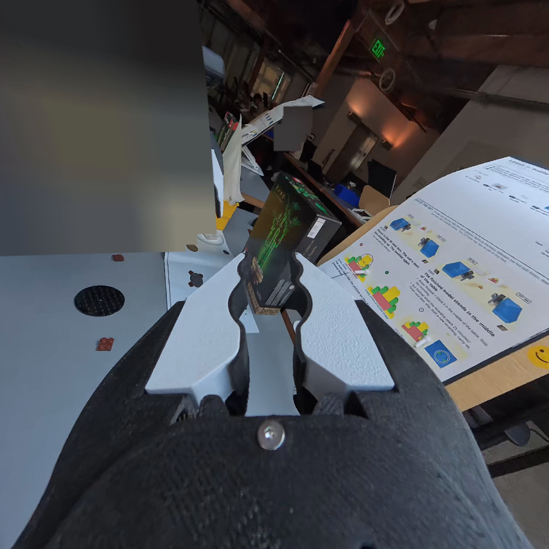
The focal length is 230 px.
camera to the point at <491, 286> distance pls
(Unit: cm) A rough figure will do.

31 centimetres.

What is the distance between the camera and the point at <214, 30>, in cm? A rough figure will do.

500 centimetres.

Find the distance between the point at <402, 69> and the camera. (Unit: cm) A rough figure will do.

492 centimetres.

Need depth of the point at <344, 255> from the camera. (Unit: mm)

488 millimetres.

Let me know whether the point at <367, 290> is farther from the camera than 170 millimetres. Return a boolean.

True

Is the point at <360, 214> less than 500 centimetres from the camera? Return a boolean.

True

